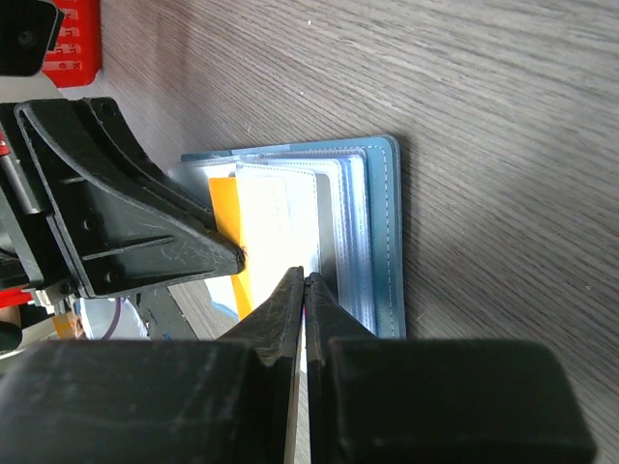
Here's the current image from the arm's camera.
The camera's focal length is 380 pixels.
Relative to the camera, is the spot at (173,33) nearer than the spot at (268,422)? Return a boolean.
false
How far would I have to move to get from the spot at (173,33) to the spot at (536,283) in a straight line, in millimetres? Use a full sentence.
The spot at (173,33) and the spot at (536,283) are 240 millimeters apart.
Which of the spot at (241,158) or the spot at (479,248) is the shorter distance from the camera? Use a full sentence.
In the depth comparison of the spot at (241,158) and the spot at (479,248), the closer one is the spot at (479,248).
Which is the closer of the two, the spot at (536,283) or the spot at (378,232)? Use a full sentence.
From the camera's viewpoint, the closer of the spot at (536,283) and the spot at (378,232) is the spot at (536,283).
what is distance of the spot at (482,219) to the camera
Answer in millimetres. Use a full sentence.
The spot at (482,219) has a depth from the camera of 107 millimeters.
